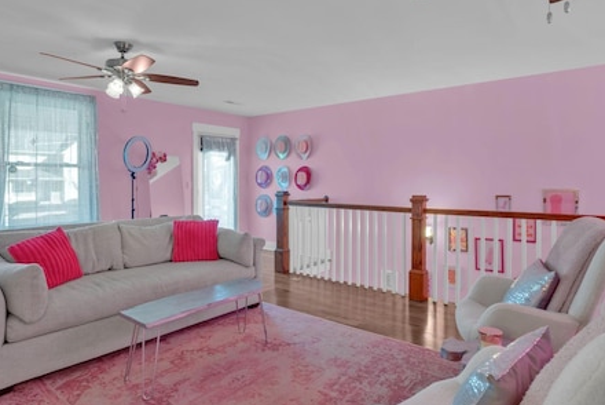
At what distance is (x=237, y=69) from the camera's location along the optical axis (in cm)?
400

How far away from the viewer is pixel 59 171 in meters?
4.56

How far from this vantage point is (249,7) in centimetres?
255

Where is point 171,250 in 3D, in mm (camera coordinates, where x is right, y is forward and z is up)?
(-1213, 3652, -427)

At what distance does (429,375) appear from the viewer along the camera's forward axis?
8.14 ft

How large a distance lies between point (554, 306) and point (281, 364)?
63.8 inches

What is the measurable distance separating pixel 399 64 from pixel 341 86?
1.02 metres

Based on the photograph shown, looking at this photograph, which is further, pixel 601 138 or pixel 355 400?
pixel 601 138

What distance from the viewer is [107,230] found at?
3.34 m

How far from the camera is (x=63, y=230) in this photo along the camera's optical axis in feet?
10.4

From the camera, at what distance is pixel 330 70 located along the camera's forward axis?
13.3ft

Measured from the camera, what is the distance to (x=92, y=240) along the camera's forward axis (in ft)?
10.5

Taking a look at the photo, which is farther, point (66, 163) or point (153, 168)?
point (153, 168)

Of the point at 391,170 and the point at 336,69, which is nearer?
the point at 336,69

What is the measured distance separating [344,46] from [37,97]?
11.5 feet

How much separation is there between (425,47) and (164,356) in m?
3.17

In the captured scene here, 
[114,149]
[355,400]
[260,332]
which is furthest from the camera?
[114,149]

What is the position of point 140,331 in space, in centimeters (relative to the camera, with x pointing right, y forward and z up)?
(-115, 285, -91)

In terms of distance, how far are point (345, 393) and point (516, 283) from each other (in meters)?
1.16

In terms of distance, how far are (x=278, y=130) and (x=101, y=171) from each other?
111 inches

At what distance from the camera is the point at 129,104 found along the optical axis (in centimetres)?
524

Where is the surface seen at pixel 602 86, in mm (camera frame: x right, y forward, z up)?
(3014, 3908, 1175)

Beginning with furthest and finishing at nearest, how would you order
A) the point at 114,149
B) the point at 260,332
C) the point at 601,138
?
the point at 114,149, the point at 601,138, the point at 260,332
